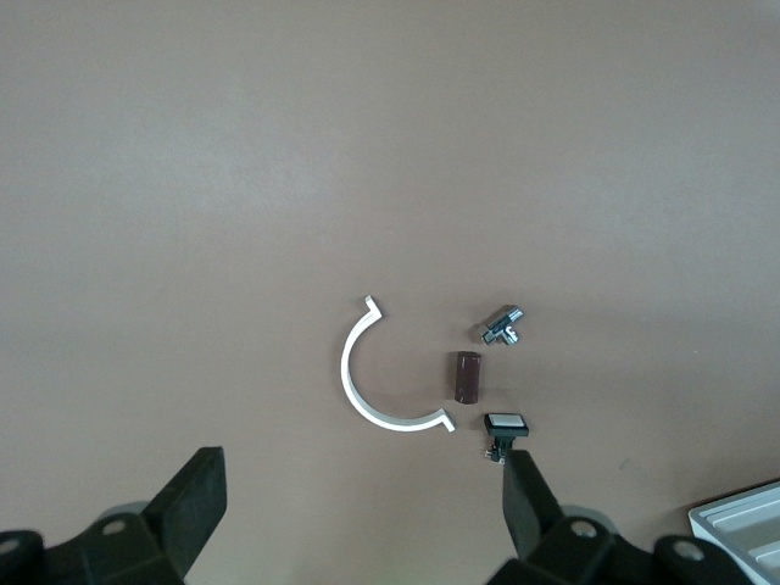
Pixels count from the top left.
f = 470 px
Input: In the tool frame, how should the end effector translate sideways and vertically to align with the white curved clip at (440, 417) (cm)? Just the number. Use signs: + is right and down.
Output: (6.9, 12.7)
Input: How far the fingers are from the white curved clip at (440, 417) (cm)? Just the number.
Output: 44.7
